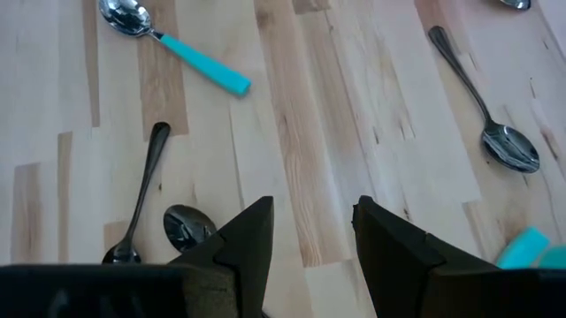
Question: Looking from the bottom of the picture upward, is the dark spoon at pixel 122,253 seen earlier than the teal-blue handle?
Answer: yes

Question: Using pixel coordinates with the origin at the top-left corner, does the teal-blue handle have a larger x value than the dark spoon at pixel 122,253?
Answer: yes

Question: To line the dark spoon at pixel 122,253 up horizontally with the teal-blue handle in the image, which way should it not slide, left or right?
Answer: left

